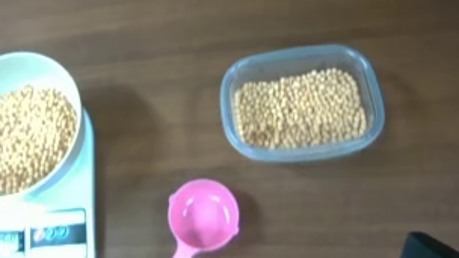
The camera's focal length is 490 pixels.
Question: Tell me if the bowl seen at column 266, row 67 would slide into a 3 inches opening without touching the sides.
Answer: no

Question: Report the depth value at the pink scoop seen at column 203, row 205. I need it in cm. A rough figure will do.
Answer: 53 centimeters

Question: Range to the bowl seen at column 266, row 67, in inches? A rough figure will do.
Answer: 22 inches

